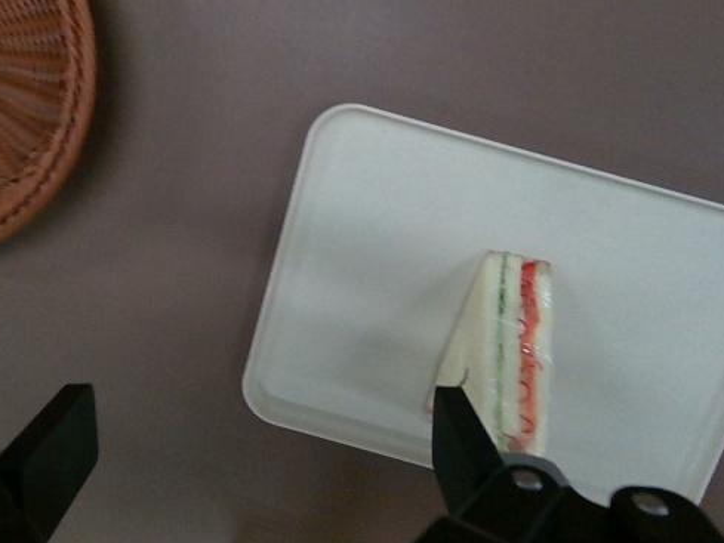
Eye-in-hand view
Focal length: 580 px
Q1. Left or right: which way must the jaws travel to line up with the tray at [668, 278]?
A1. right

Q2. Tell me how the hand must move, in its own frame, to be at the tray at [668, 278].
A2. right 11.2 inches, down 1.8 inches, forward 10.4 inches

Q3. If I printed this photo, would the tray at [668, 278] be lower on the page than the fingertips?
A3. no

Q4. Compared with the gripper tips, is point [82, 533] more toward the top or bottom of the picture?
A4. bottom

